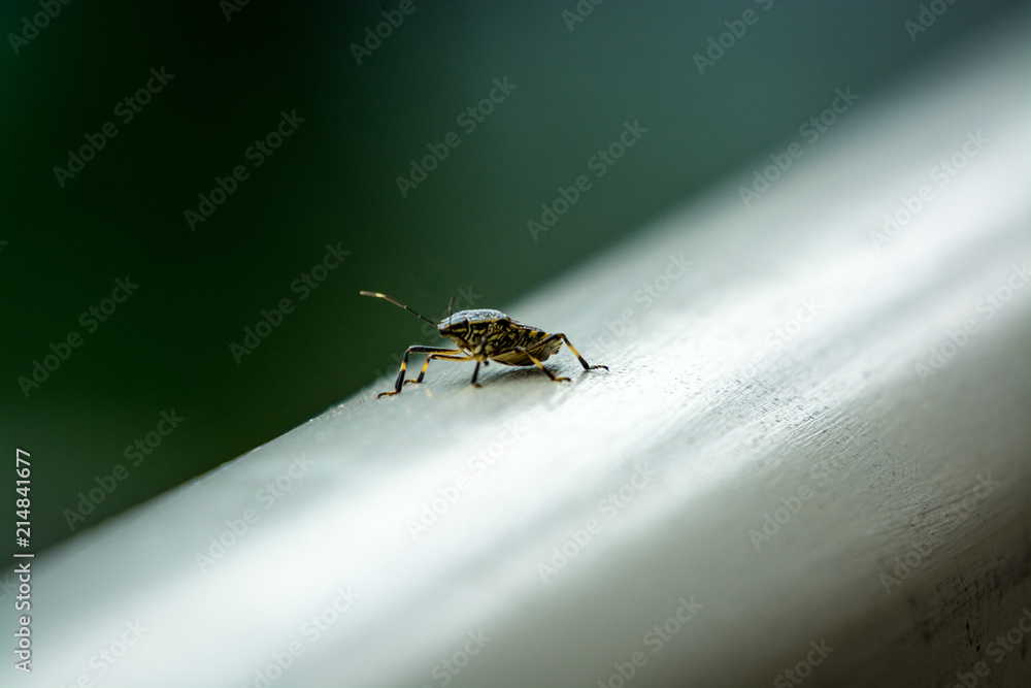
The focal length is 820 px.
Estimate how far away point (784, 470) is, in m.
0.047
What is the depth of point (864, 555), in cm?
4.4
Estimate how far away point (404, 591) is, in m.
0.044
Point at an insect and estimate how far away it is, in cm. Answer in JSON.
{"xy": [485, 341], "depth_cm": 8.3}
